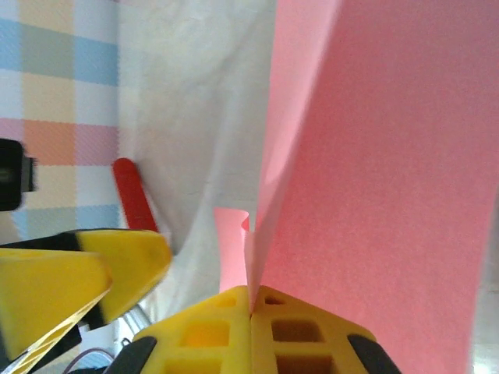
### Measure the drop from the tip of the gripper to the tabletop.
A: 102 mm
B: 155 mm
A: 102 mm

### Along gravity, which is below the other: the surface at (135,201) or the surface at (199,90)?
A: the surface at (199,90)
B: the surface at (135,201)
A: the surface at (199,90)

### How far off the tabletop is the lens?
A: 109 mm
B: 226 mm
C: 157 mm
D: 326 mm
C: 157 mm

